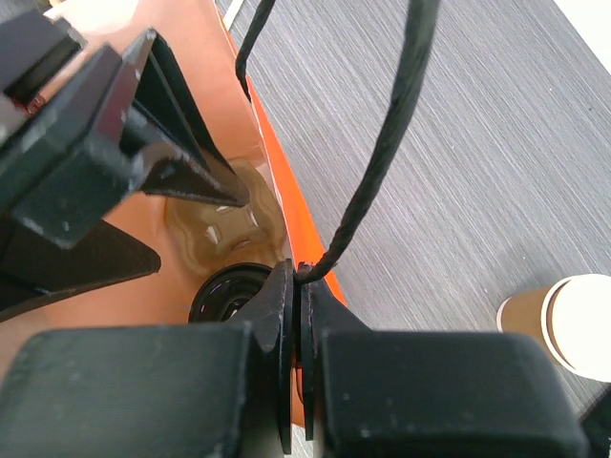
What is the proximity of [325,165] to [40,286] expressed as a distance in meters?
0.335

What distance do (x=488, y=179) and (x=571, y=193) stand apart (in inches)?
4.27

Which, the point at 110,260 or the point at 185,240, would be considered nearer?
the point at 110,260

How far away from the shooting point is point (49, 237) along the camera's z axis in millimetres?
72

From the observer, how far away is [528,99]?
48.0cm

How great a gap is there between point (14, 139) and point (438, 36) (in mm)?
535

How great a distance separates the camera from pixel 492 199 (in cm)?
44.4

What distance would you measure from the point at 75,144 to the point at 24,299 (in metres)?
0.092

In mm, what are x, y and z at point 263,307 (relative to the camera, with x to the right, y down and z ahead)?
(-11, 20, 96)

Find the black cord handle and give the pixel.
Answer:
(382,161)

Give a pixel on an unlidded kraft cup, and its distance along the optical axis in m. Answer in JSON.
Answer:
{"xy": [563, 324], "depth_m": 0.311}

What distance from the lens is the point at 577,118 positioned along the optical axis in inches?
18.95

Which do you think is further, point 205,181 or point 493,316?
point 493,316

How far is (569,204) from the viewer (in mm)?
453

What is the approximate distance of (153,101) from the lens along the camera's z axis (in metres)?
0.134

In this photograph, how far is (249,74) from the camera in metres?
0.448

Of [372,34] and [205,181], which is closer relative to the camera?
[205,181]

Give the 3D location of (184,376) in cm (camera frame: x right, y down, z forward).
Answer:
(-1.0, 1.3, 3.2)

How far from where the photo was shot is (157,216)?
0.392 m
